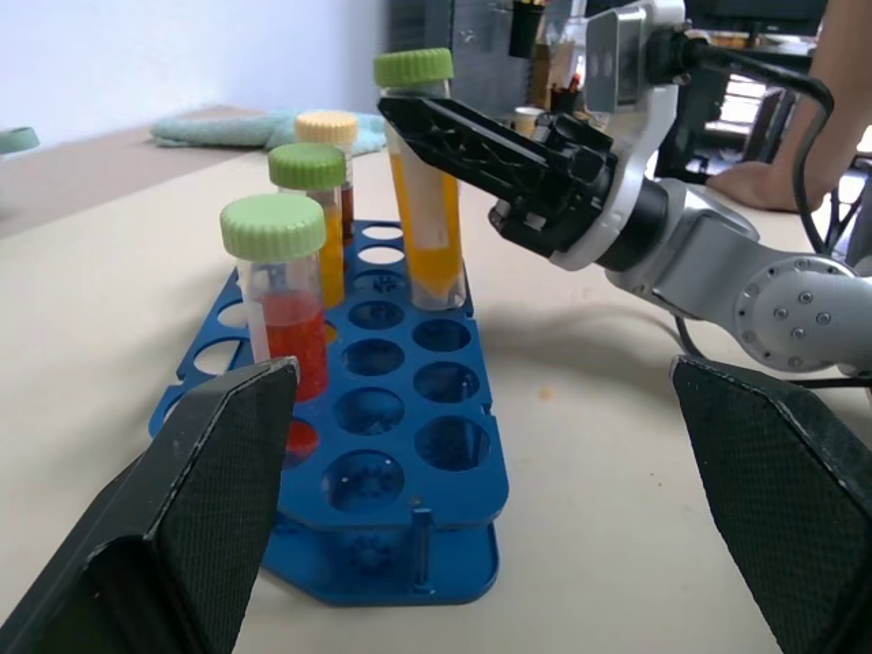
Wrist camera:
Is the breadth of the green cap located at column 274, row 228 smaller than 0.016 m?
No
